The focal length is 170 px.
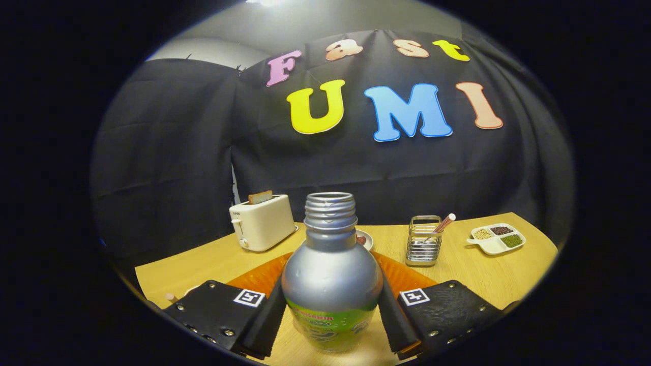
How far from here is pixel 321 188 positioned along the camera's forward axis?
28.74 inches

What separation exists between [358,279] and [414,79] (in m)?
0.823

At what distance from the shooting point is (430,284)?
76 mm

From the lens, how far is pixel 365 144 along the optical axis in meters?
0.631

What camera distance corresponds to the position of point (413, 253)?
271 mm

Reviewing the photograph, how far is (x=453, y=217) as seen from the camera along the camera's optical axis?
0.710ft

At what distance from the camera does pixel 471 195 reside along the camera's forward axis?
478 mm

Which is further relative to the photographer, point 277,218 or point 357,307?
point 277,218

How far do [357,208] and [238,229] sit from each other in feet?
1.500

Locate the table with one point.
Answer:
[472, 274]

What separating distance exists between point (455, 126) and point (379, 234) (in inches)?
22.16

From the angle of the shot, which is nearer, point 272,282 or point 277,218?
point 272,282

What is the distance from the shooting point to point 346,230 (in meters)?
0.090

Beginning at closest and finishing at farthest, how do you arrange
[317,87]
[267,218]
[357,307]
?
[357,307] → [267,218] → [317,87]

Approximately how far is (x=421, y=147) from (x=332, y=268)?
2.051 feet

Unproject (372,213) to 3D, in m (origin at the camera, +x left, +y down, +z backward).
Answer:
(-0.171, 0.109, -0.653)

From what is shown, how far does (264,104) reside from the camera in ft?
2.699

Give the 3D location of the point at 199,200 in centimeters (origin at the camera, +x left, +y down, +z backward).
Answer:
(79.6, 7.2, -79.3)
